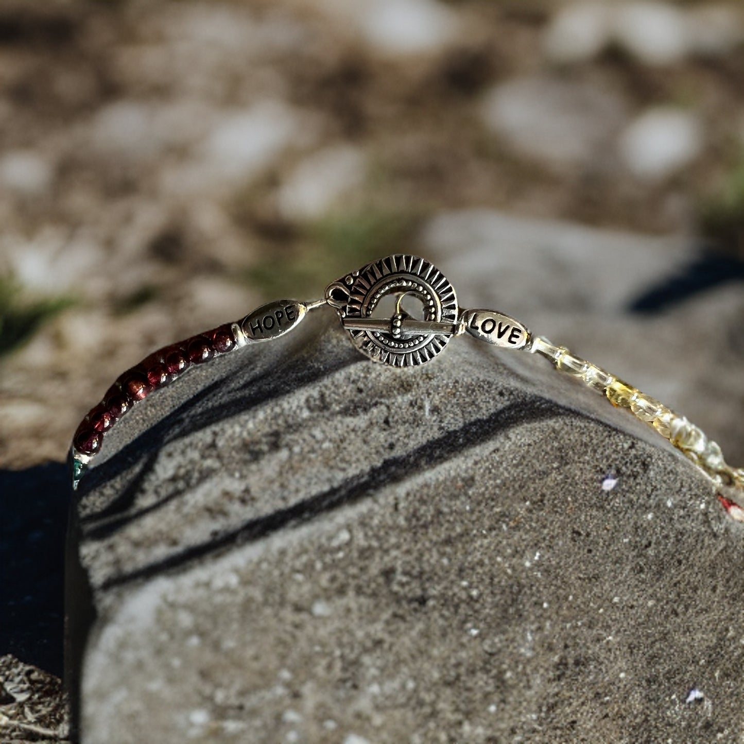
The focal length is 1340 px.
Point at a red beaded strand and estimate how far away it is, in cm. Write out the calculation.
Pixel: (149, 382)
Edges: (73, 438), (229, 324)
Apparent size = sqrt((229 - 73)^2 + (438 - 324)^2) = 193 px
Actual size ≈ 3.1 cm
Distance = focal length * actual size / apparent size = 1340 * 3.1 / 193 = 21.5 cm
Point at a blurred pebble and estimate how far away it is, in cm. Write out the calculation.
Pixel: (553, 119)
Edges: (483, 110), (620, 125)
Apparent size = sqrt((620 - 483)^2 + (125 - 110)^2) = 138 px
Actual size ≈ 4.8 cm
Distance = focal length * actual size / apparent size = 1340 * 4.8 / 138 = 46.6 cm
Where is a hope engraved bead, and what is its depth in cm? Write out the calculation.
Pixel: (273, 320)
Edges: (242, 332), (307, 306)
Apparent size = sqrt((307 - 242)^2 + (332 - 306)^2) = 70 px
Actual size ≈ 1.1 cm
Distance = focal length * actual size / apparent size = 1340 * 1.1 / 70 = 21.1 cm
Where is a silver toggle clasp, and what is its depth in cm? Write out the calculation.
Pixel: (399, 327)
Edges: (326, 289), (458, 327)
Apparent size = sqrt((458 - 326)^2 + (327 - 289)^2) = 137 px
Actual size ≈ 2.1 cm
Distance = focal length * actual size / apparent size = 1340 * 2.1 / 137 = 20.5 cm
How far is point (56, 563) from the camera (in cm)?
23.6
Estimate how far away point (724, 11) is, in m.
0.501
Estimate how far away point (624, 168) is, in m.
0.455
